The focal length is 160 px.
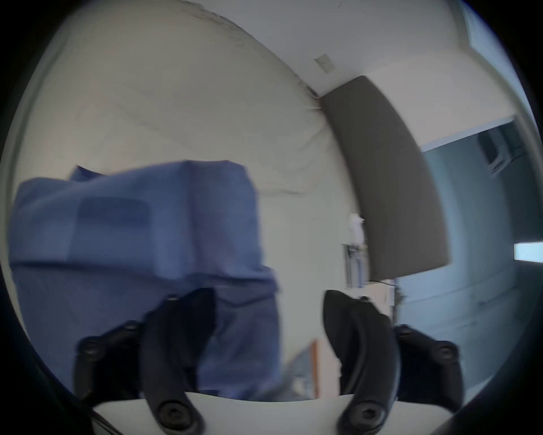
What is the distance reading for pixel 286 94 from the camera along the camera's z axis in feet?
1.712

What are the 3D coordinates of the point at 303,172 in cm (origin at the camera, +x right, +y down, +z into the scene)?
(8.4, -12.0, 40.3)

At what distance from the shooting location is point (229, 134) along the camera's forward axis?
9.12 inches

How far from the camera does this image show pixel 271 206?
26.6cm

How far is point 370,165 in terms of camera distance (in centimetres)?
80.6

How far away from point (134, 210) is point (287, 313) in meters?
0.255

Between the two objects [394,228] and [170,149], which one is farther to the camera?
[394,228]

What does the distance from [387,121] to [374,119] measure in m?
0.093

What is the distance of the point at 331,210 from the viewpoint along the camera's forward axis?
499 millimetres

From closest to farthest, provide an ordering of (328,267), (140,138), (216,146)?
(140,138)
(216,146)
(328,267)

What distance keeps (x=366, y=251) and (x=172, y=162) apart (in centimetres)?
90.8

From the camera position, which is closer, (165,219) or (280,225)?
(165,219)

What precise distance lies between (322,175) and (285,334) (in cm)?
47.2

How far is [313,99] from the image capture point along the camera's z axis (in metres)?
0.946

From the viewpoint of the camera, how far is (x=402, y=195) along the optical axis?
0.667 metres

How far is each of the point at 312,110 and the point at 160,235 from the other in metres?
0.935

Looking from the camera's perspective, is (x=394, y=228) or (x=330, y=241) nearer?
(x=330, y=241)

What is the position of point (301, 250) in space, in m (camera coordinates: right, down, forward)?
(0.058, 0.063, 0.308)

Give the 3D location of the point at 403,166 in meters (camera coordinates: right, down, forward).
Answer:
(0.725, -0.287, 0.664)

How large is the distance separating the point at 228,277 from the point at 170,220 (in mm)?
88

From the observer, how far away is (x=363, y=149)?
0.841 meters

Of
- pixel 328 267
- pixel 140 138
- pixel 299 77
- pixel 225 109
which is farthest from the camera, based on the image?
pixel 299 77

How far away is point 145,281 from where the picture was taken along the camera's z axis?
107 millimetres
